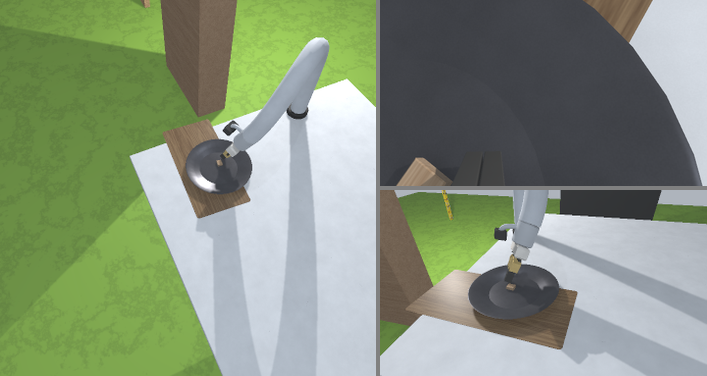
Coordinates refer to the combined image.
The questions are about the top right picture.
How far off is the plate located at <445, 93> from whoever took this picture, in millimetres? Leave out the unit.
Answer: 138
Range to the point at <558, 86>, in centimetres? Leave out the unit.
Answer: 12.8
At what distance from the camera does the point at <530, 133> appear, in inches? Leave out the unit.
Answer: 5.1
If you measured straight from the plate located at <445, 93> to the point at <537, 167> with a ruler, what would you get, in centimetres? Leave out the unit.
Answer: 5.7
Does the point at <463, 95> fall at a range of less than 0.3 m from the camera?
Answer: yes
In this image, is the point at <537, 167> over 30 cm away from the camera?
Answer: no
